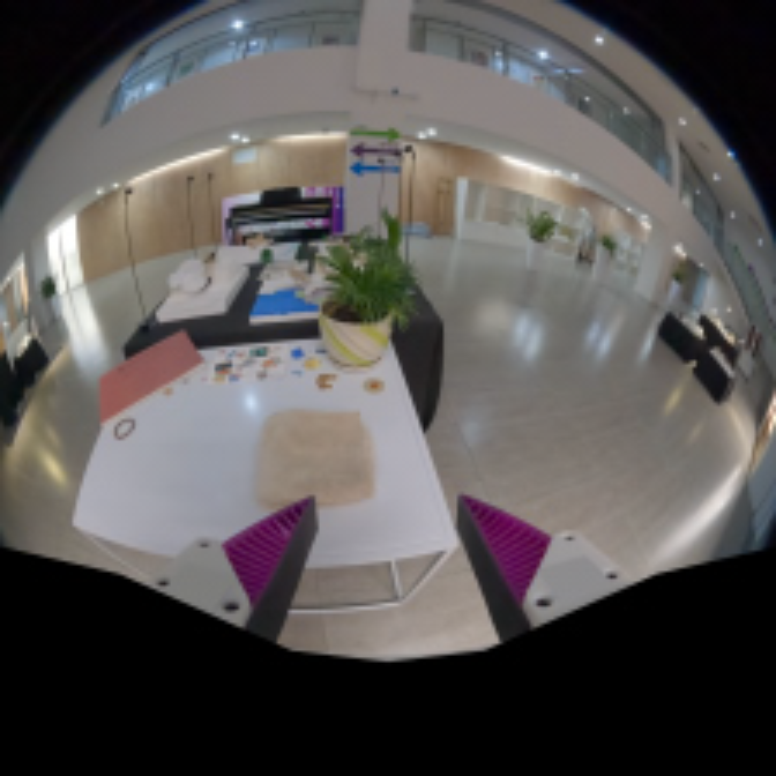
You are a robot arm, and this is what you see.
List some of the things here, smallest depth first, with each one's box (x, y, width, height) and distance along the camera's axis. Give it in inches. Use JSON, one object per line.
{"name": "beige cloth", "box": [256, 409, 118, 100], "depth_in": 20.5}
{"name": "potted green plant", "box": [319, 211, 100, 160], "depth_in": 24.3}
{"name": "small colorful piece", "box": [364, 378, 21, 17], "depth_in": 28.1}
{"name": "white folded fabric", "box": [166, 260, 42, 34], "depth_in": 38.8}
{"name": "potted green plant", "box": [527, 211, 31, 56], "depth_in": 163.0}

